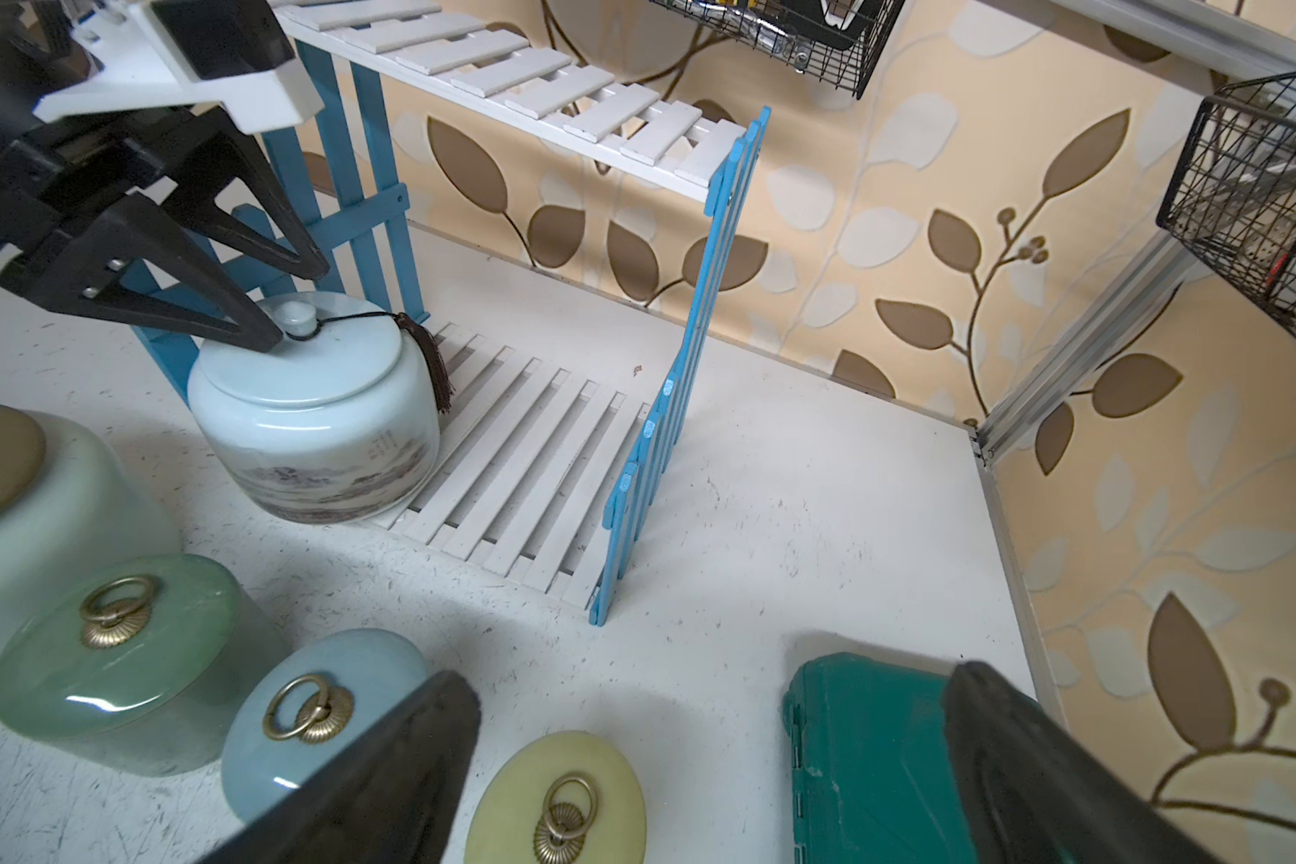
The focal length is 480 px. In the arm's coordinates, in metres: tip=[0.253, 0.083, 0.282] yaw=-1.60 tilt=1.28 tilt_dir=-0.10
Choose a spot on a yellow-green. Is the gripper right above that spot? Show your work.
Yellow-green: pixel (556, 801)
Spot straight below the gripper: (608, 849)
Error right in the picture ≈ -0.026 m
Error up in the picture ≈ 0.014 m
Picture right, in the arm's axes = (cos(yaw), sin(yaw)) = (cos(-1.60), sin(-1.60)) = (-0.029, -1.000)
Picture up, in the arm's axes = (-sin(yaw), cos(yaw)) = (1.000, -0.029)
Move = error right × picture right + error up × picture up = -0.026 × (-0.029, -1.000) + 0.014 × (1.000, -0.029) = (0.015, 0.026) m
Target = tip + move = (0.253, 0.083) + (0.015, 0.026) = (0.268, 0.109) m
Length of the move = √(0.015² + 0.026²) = 0.030 m
Lined up (within 0.02 m)? 0.030 ≥ 0.02, so no
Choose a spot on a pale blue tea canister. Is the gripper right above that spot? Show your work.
Pale blue tea canister: pixel (315, 419)
Spot straight below the gripper: (608, 849)
Error right in the picture ≈ -0.201 m
Error up in the picture ≈ 0.168 m
Picture right, in the arm's axes = (cos(yaw), sin(yaw)) = (cos(-1.60), sin(-1.60)) = (-0.029, -1.000)
Picture up, in the arm's axes = (-sin(yaw), cos(yaw)) = (1.000, -0.029)
Move = error right × picture right + error up × picture up = -0.201 × (-0.029, -1.000) + 0.168 × (1.000, -0.029) = (0.174, 0.196) m
Target = tip + move = (0.253, 0.083) + (0.174, 0.196) = (0.427, 0.279) m
Length of the move = √(0.174² + 0.196²) = 0.262 m
Lined up (within 0.02 m)? 0.262 ≥ 0.02, so no
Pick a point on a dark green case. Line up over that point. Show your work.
Dark green case: pixel (869, 765)
Spot straight below the gripper: (608, 849)
Error right in the picture ≈ 0.159 m
Error up in the picture ≈ 0.048 m
Picture right, in the arm's axes = (cos(yaw), sin(yaw)) = (cos(-1.60), sin(-1.60)) = (-0.029, -1.000)
Picture up, in the arm's axes = (-sin(yaw), cos(yaw)) = (1.000, -0.029)
Move = error right × picture right + error up × picture up = 0.159 × (-0.029, -1.000) + 0.048 × (1.000, -0.029) = (0.043, -0.160) m
Target = tip + move = (0.253, 0.083) + (0.043, -0.160) = (0.296, -0.077) m
Length of the move = √(0.043² + (-0.160)²) = 0.166 m
Lined up before the move (within 0.02 m)? 0.166 ≥ 0.02, so no
